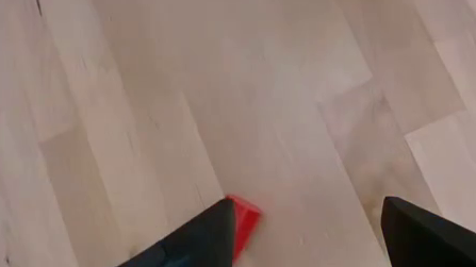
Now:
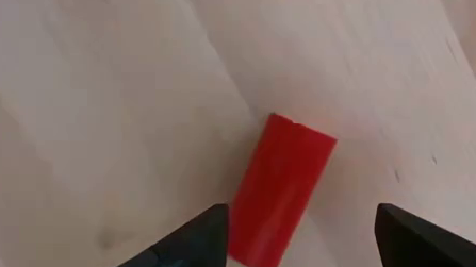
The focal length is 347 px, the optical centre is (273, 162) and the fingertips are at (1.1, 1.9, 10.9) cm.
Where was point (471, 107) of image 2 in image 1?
[349, 203]
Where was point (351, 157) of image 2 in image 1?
[274, 225]
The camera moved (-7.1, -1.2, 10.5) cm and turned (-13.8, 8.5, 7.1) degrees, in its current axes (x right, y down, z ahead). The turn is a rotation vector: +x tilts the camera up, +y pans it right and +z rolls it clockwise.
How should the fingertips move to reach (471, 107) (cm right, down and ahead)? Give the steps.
Match in image 1: (349, 203)
Lens distortion: small
With the camera's turn undone = (349, 203) rotated by (13.8, -8.5, -7.1) degrees = (296, 113)
Disparity in x = 296 - 471 = -175 px
Pixels from centre = 296 - 273 = 23 px
Depth = (focal length · move right - pixels from centre · move ahead) / disparity = (347 · (-7.1) - 23 · 10.5) / (-175) = (-2463.7 - 241.5) / (-175) = -2705.2 / (-175) = 15.5 cm
Right of the camera = (x - centre x) · depth / focal length = (471 - 273) · 15.5 / 347 = 8.8 cm
Down from the camera = (y - centre y) · depth / focal length = (107 - 162) · 15.5 / 347 = -2.5 cm
From the fingertips = (right, down, depth) - fingertips = (8.8, -2.5, 15.5) - (1.1, 1.9, 10.9) = (7.7, -4.4, 4.6) cm
Is that point where the fingertips would close? no
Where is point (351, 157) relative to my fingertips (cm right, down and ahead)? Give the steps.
Match in image 1: (274, 225)
Lens distortion: small
With the camera's turn undone = (274, 225) rotated by (13.8, -8.5, -7.1) degrees = (225, 144)
Disparity in x = 225 - 351 = -126 px
Pixels from centre = 225 - 273 = -48 px
Depth = (focal length · move right - pixels from centre · move ahead) / disparity = (347 · (-7.1) - (-48) · 10.5) / (-126) = (-2463.7 - (-504)) / (-126) = -1959.7 / (-126) = 15.6 cm
Right of the camera = (x - centre x) · depth / focal length = (351 - 273) · 15.6 / 347 = 3.5 cm
Down from the camera = (y - centre y) · depth / focal length = (157 - 162) · 15.6 / 347 = -0.2 cm
From the fingertips = (right, down, depth) - fingertips = (3.5, -0.2, 15.6) - (1.1, 1.9, 10.9) = (2.4, -2.1, 4.7) cm
Is that point where the fingertips would close? no
